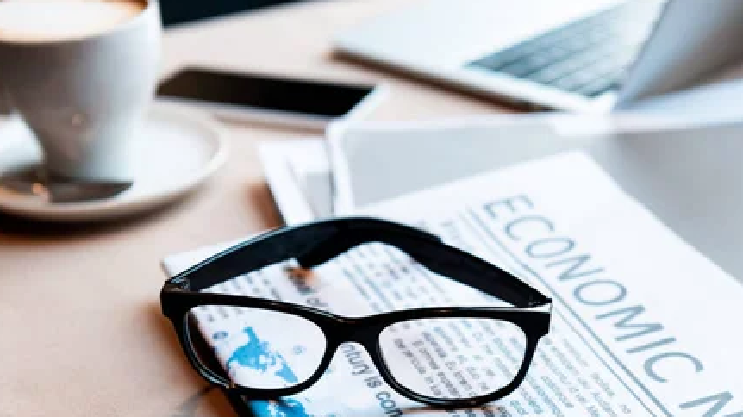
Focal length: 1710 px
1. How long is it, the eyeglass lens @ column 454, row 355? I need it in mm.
56 millimeters.
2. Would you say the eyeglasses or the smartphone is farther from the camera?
The smartphone.
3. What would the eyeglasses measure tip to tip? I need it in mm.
156 millimeters.
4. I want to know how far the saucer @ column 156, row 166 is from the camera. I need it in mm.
835 millimeters.
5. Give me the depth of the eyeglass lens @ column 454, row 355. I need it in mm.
685 millimeters.
